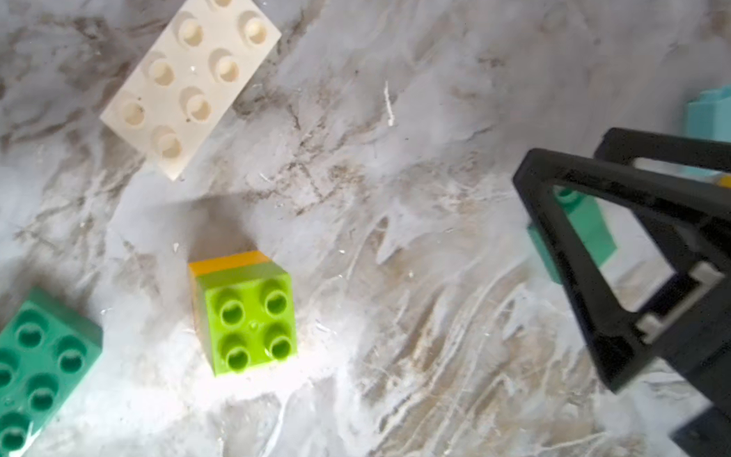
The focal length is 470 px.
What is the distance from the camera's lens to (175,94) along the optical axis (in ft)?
0.502

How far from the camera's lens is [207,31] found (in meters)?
0.156

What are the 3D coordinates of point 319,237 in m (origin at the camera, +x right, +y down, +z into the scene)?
(-0.022, 0.004, 0.211)

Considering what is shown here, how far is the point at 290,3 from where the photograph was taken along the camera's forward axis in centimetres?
18.8

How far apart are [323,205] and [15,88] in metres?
0.126

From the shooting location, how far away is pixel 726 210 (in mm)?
147

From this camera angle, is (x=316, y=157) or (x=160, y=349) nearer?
(x=160, y=349)

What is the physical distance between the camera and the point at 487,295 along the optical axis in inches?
10.49

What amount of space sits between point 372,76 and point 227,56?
74mm

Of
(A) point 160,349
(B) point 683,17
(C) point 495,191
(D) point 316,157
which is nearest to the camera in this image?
(A) point 160,349

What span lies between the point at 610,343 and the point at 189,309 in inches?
6.01

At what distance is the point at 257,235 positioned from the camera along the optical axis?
0.644 feet

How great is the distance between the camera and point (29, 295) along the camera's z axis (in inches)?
5.70

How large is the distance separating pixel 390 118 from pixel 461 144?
4.1 cm

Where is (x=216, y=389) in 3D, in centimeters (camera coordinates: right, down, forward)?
(-6.7, 6.7, 19.8)

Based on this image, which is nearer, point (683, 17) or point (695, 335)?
point (695, 335)

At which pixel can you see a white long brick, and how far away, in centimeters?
[191,70], 15.5 centimeters

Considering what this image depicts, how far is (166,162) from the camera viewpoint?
0.500 feet
